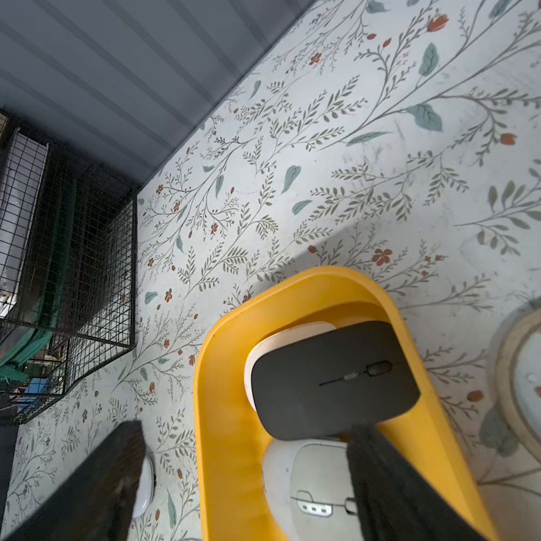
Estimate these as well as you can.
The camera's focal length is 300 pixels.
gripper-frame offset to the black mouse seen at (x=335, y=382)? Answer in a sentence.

The hand-frame displacement from the fingertips to the black mouse seen at (x=335, y=382) is 0.055 metres right, 0.062 metres down and 0.081 metres forward.

